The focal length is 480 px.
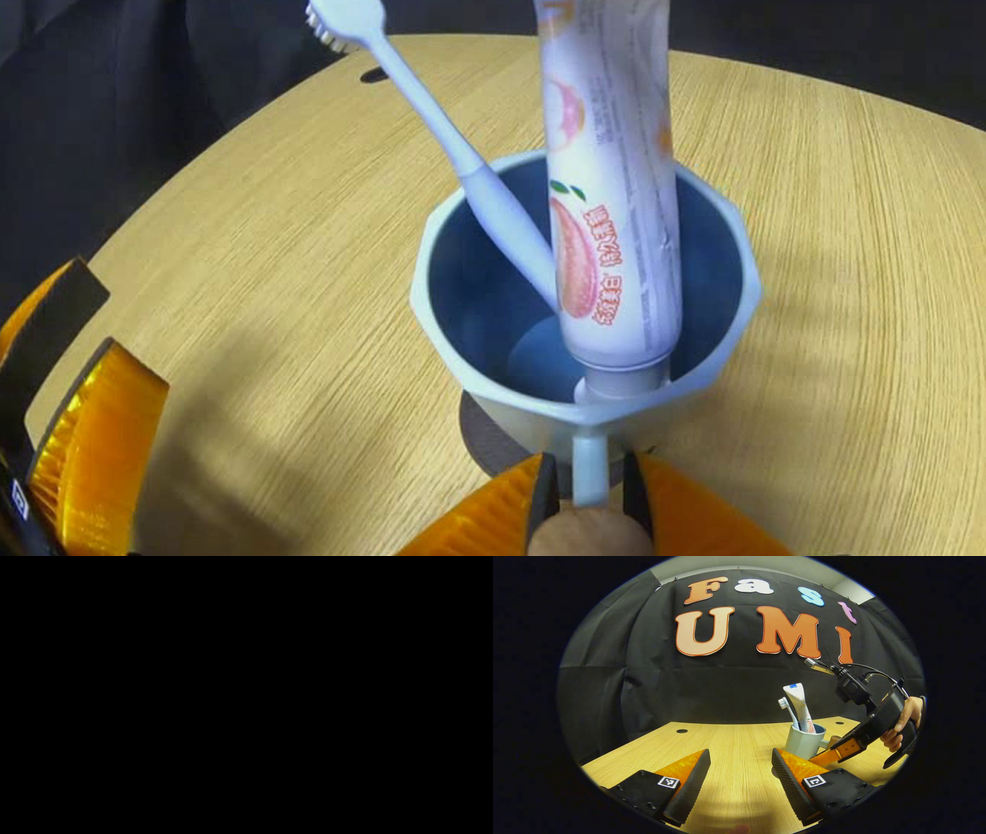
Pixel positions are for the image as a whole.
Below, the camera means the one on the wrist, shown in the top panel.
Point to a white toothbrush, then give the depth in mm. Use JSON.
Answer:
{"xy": [490, 196], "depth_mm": 122}

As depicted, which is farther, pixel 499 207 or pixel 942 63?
pixel 942 63

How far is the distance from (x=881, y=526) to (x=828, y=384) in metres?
0.08

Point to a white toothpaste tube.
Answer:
(607, 117)

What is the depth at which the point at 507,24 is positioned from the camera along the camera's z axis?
47.3 cm

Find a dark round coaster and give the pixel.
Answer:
[492,441]

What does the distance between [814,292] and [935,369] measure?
0.281ft

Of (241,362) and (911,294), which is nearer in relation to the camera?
(911,294)

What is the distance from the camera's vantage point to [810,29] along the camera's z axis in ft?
0.96

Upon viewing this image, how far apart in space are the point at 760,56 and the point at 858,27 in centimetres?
11.3

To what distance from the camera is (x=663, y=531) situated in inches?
3.16

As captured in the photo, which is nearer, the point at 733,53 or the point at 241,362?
the point at 241,362

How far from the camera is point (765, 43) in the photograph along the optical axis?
0.34m

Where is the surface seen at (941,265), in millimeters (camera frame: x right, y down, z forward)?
(263, -5, 179)

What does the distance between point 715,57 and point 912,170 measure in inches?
9.74

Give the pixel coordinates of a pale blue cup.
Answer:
(727, 307)

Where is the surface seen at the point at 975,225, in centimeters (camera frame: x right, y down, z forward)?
(32.6, -3.8, 18.6)

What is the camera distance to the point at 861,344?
171mm

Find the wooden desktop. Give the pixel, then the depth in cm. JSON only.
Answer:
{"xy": [956, 307], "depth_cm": 16.1}

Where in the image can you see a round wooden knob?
(590,553)

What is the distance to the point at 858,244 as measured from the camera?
0.21 meters

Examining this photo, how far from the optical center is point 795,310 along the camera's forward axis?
0.637 ft

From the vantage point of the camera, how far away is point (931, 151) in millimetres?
240
